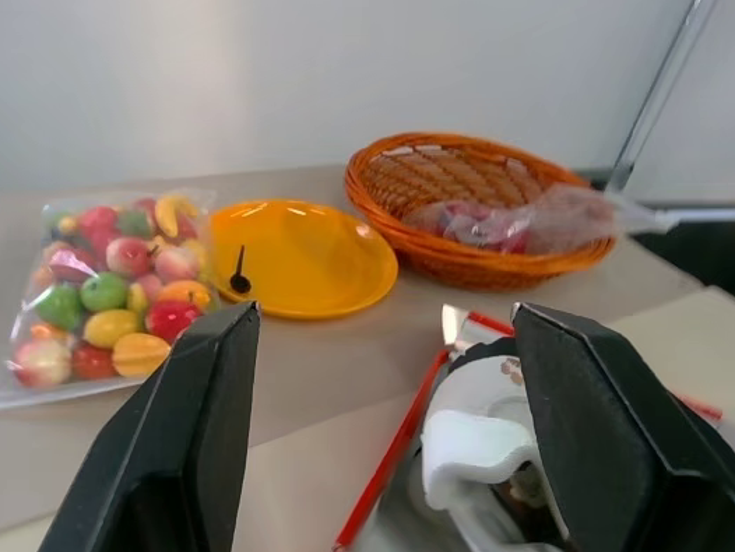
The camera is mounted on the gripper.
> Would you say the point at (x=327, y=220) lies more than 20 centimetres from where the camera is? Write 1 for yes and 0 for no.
1
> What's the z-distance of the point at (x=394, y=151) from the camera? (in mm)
Around 574 millimetres
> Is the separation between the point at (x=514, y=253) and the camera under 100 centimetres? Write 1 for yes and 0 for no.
1
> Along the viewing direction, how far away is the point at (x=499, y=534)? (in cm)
Around 23.2 centimetres
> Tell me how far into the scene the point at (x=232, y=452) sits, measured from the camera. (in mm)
Around 74 millimetres
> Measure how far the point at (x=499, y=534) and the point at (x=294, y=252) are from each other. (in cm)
Around 32.3 centimetres
